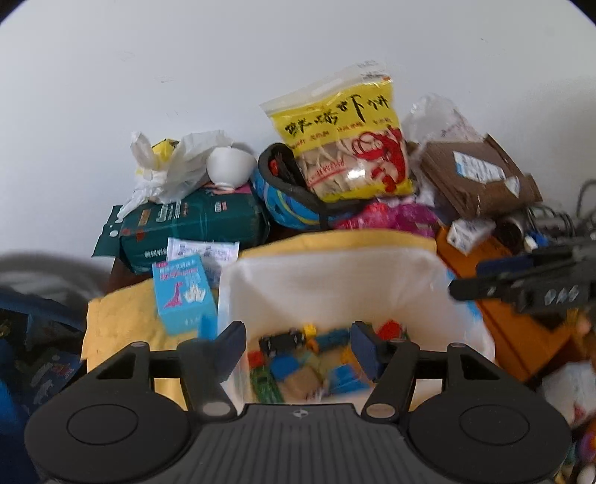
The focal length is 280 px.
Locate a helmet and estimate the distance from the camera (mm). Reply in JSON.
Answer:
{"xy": [287, 201], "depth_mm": 486}

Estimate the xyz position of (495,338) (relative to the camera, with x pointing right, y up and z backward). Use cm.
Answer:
(33.2, -12.4, -36.8)

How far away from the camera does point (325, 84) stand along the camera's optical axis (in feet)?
1.574

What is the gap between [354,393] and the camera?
323mm

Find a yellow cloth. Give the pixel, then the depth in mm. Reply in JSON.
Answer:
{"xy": [119, 320], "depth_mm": 346}

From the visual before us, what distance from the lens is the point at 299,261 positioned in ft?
1.055

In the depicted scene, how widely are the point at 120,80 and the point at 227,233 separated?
0.399 metres

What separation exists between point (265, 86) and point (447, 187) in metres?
0.405

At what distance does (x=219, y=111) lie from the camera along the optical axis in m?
0.497

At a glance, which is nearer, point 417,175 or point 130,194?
point 417,175

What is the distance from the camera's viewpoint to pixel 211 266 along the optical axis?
0.443m

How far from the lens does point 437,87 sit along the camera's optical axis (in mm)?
535

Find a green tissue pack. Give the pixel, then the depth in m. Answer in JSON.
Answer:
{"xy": [190, 223], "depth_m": 0.448}

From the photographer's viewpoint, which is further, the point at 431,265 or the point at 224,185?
the point at 224,185

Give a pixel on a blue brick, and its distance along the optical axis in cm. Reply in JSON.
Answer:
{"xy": [345, 376], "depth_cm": 33.8}

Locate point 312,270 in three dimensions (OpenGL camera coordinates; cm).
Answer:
(1.8, -0.7, -33.2)

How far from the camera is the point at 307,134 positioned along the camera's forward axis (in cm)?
50.9

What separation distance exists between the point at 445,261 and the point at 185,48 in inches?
25.74

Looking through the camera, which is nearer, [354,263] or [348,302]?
[354,263]

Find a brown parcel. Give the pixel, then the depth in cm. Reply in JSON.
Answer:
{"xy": [477, 175], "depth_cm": 44.5}

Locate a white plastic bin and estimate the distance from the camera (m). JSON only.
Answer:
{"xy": [335, 276], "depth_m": 0.346}

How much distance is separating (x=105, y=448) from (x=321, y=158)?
0.539 m

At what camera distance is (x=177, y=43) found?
36.8 centimetres
